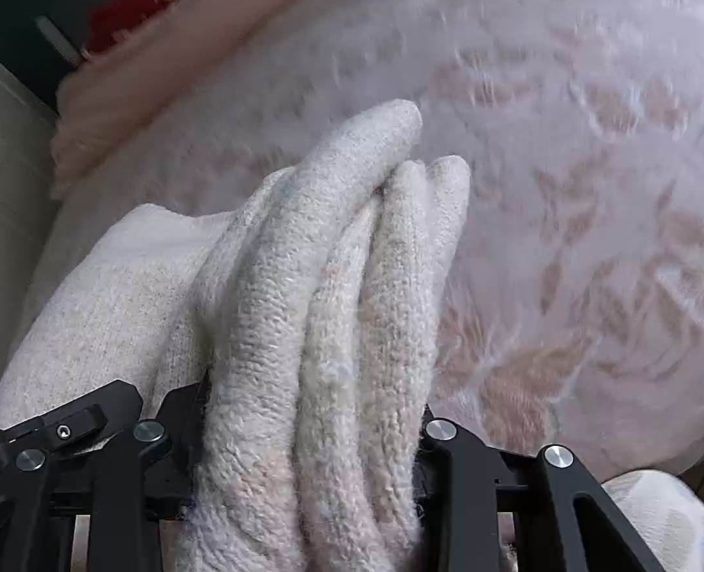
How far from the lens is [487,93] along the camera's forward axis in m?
0.351

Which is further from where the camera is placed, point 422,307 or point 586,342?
point 586,342

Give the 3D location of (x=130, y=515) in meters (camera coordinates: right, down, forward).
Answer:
(-0.035, 0.040, 0.052)

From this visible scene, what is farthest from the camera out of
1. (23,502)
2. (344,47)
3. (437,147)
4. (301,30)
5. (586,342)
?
(301,30)

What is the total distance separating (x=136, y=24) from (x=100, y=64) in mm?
198

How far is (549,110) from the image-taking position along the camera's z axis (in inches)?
11.97

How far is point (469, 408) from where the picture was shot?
22.4 cm

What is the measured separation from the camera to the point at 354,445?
76 mm

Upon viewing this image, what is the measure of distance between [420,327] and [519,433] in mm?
162

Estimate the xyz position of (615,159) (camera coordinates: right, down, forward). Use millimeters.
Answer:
(211, -92, 254)

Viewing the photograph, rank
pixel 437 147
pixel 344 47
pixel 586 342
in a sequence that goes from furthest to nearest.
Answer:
pixel 344 47 > pixel 437 147 > pixel 586 342

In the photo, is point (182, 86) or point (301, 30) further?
point (182, 86)

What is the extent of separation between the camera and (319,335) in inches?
3.33

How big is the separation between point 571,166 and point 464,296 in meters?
0.138

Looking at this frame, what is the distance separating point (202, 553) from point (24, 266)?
180.7cm

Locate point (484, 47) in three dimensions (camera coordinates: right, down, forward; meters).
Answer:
(0.165, -0.270, 0.390)

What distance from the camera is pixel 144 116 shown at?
0.893 metres

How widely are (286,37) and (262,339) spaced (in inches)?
32.46

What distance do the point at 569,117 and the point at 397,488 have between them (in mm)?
339

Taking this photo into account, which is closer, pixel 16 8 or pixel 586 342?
pixel 586 342

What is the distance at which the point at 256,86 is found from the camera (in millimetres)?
631

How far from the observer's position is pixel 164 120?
0.809m

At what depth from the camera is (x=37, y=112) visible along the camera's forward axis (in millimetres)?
1554
